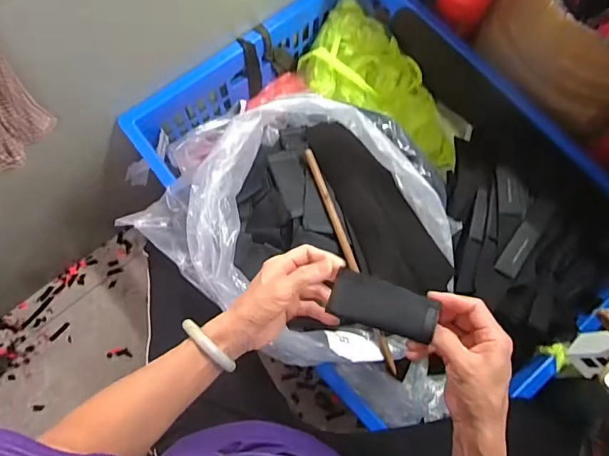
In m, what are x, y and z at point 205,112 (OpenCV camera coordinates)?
(-0.210, -0.246, 0.948)

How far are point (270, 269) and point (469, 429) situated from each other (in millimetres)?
237

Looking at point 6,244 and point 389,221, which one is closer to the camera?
point 389,221

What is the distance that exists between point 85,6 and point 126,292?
0.690m

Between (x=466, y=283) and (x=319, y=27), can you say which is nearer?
(x=466, y=283)

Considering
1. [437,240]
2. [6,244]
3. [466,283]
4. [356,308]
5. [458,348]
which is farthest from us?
[6,244]

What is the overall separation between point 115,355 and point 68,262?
0.958 feet

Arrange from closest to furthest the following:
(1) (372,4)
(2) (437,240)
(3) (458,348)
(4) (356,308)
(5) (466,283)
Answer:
(3) (458,348) < (4) (356,308) < (2) (437,240) < (5) (466,283) < (1) (372,4)

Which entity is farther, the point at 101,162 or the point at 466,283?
the point at 101,162

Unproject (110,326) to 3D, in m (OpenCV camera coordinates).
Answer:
(-0.484, 0.247, 1.117)

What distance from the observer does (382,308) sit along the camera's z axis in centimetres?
44.2

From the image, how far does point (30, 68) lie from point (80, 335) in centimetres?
63.2

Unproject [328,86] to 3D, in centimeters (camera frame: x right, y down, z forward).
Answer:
(5.0, -29.9, 94.4)

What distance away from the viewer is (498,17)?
2.879 ft

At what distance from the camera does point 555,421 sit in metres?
0.677

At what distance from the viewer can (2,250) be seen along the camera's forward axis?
1.083 metres

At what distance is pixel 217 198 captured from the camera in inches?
22.47

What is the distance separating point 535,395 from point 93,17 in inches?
47.29

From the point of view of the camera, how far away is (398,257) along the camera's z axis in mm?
647

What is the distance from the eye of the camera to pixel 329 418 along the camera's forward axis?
1.057m

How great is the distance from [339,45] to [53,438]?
0.846 m

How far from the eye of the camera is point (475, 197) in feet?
2.628

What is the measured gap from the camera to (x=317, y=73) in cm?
98.0
